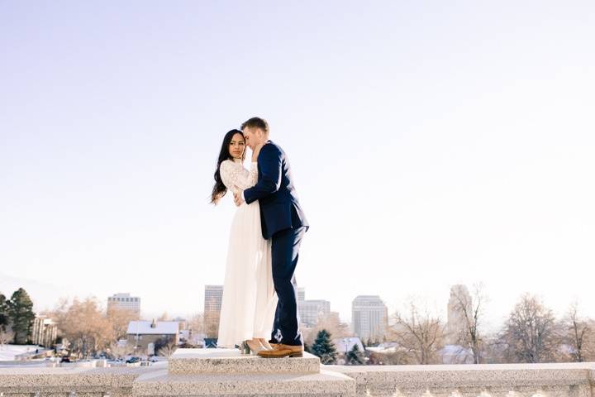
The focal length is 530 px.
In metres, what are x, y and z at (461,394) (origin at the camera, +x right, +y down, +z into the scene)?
(1.37, 1.64, 4.41)

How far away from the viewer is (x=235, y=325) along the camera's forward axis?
450 centimetres

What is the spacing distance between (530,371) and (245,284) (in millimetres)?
2560

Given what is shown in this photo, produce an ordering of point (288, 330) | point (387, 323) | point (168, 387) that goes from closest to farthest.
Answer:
point (168, 387) → point (288, 330) → point (387, 323)

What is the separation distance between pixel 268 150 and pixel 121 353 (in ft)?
269

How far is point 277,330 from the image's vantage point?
462 centimetres

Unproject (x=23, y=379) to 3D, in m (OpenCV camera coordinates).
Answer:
(-2.06, 1.36, 3.98)

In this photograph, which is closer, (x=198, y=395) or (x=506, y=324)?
(x=198, y=395)

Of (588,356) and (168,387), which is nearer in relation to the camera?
(168,387)

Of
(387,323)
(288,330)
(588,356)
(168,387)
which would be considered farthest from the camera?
(387,323)

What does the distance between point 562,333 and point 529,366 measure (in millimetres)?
44581

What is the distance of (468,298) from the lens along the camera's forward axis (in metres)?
48.6

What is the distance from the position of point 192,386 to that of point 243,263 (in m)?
1.20

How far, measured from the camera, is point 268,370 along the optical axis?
4.05 meters

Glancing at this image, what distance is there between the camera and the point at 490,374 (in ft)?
14.5

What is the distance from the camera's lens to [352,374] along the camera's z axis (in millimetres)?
4316

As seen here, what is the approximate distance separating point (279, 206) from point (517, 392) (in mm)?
2560

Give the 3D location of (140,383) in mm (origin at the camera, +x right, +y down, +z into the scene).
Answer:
(-1078, 1264, 3617)

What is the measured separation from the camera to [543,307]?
4419cm

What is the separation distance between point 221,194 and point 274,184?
0.80 m

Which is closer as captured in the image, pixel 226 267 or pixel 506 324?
pixel 226 267

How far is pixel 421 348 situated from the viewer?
162 ft

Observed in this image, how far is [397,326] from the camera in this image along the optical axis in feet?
178
